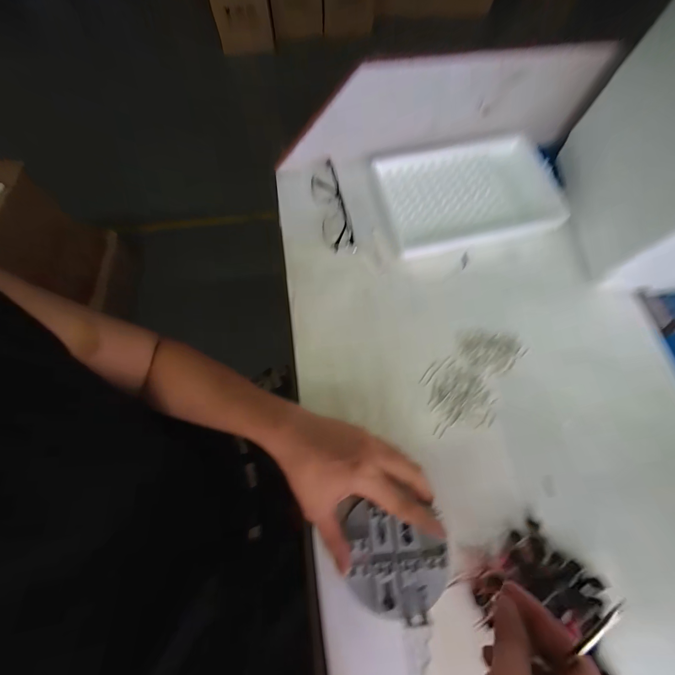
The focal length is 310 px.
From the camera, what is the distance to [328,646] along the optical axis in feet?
0.936

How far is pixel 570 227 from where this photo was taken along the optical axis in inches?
16.57

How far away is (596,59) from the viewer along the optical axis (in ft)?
1.295

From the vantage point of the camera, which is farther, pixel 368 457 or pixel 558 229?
pixel 558 229

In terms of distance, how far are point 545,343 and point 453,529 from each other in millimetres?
239

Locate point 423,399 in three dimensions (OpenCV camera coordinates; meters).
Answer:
(0.100, 0.071, 0.360)

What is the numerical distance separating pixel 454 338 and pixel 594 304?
0.599ft

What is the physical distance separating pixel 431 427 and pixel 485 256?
236 millimetres

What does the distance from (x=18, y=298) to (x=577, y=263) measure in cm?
58.8

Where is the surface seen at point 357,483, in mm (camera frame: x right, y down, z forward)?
(17, 124, 264)

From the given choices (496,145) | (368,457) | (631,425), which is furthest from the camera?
(496,145)

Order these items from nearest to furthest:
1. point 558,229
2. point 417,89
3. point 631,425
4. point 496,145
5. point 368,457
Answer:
point 368,457 → point 631,425 → point 417,89 → point 558,229 → point 496,145

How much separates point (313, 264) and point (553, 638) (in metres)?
0.402

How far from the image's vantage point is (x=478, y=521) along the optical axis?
317 mm

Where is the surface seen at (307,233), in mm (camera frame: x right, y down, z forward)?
(-42, -144, 432)

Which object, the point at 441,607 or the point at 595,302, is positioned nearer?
the point at 441,607

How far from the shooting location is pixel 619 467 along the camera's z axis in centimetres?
32.2

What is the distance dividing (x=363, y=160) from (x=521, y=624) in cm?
52.6

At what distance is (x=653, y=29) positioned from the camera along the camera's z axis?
333 mm

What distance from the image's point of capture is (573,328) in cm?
38.0

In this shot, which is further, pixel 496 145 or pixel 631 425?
pixel 496 145

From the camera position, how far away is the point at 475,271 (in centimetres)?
41.3

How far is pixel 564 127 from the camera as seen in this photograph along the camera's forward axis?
45.9 cm
